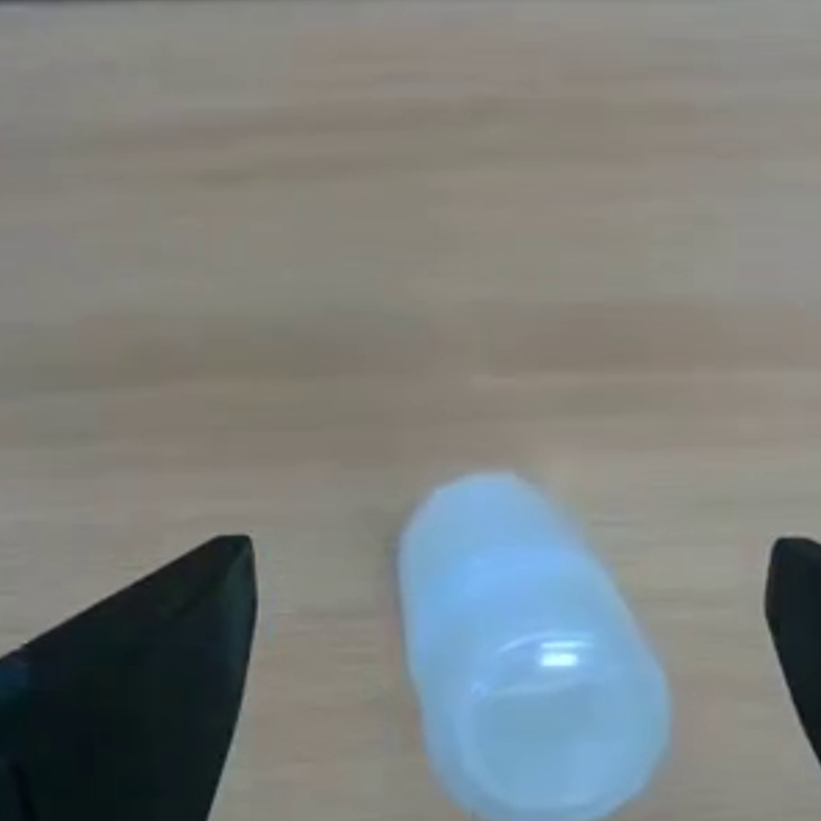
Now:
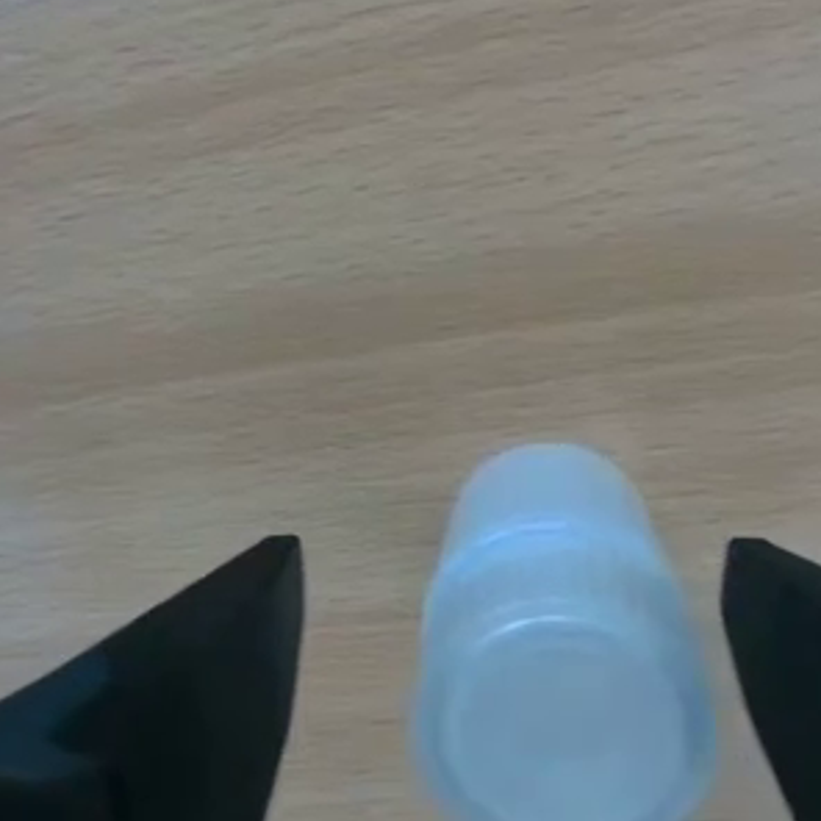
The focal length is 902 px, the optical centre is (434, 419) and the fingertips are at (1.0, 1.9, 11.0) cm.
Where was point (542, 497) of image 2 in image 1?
[507, 524]
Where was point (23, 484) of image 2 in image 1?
out of view
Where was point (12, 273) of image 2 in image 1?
out of view
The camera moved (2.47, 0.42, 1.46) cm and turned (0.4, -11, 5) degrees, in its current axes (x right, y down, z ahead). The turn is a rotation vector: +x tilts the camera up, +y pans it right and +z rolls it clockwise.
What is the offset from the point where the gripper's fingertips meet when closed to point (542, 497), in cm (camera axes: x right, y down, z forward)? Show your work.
In image 1: (507, 524)
Lens distortion: small
Without the rotation = (507, 524) rotated by (-0.4, 11, -5) degrees = (696, 520)
Shift in x = 696 − 542 = 154 px
Pixels from centre = 696 − 434 = 262 px
Depth = (focal length × move right − pixels from centre × move ahead) ÷ shift = (902 × 2.47 − 262 × 1.46) ÷ 154 = (2227.94 − 382.52) ÷ 154 = 1845.42 ÷ 154 = 12.0 cm
Right of the camera = (x − centre x) × depth ÷ focal length = (542 − 434) × 12.0 ÷ 902 = 1.4 cm
Down from the camera = (y − centre y) × depth ÷ focal length = (497 − 419) × 12.0 ÷ 902 = 1.0 cm
Offset = (right, down, depth) − fingertips = (1.4, 1.0, 12.0) − (1.0, 1.9, 11.0) = (0.4, -0.9, 1.0) cm
Would closing now pinch that exact spot? maybe
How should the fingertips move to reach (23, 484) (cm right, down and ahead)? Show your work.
In image 1: out of view, so can't triangulate
Estimated depth ≈ 15.5 cm
Right of the camera = (x − centre x) × depth ÷ focal length = (23 − 434) × 15.5 ÷ 902 = -7.1 cm
Down from the camera = (y − centre y) × depth ÷ focal length = (484 − 419) × 15.5 ÷ 902 = 1.1 cm
Offset = (right, down, depth) − fingertips = (-7.1, 1.1, 15.5) − (1.0, 1.9, 11.0) = (-8.1, -0.8, 4.5) cm
Would closing now pinch that exact spot? no
